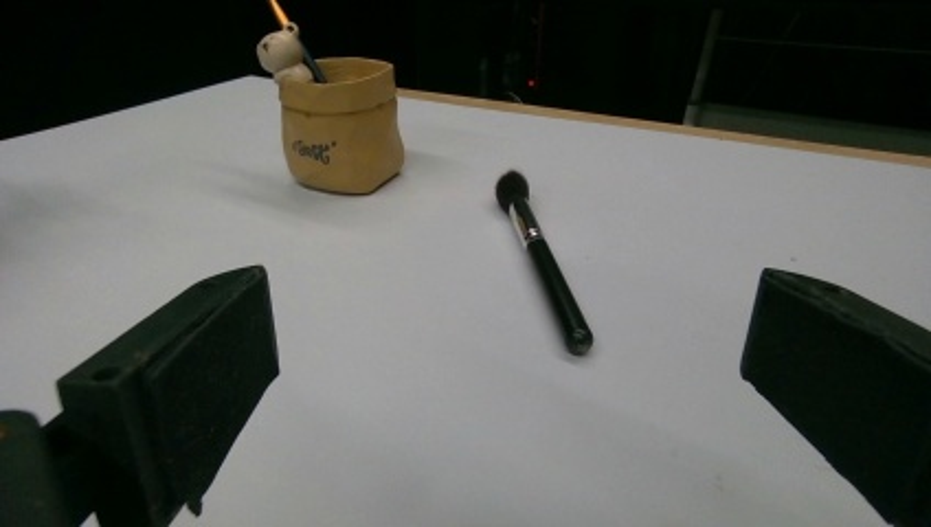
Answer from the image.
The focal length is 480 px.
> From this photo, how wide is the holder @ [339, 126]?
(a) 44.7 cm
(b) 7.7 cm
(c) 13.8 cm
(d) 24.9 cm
(b) 7.7 cm
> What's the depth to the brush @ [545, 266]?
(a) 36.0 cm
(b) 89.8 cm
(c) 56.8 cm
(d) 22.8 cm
(d) 22.8 cm
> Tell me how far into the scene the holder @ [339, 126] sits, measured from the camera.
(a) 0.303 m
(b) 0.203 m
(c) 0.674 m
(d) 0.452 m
(a) 0.303 m
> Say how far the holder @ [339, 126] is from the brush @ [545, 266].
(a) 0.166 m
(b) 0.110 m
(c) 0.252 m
(a) 0.166 m
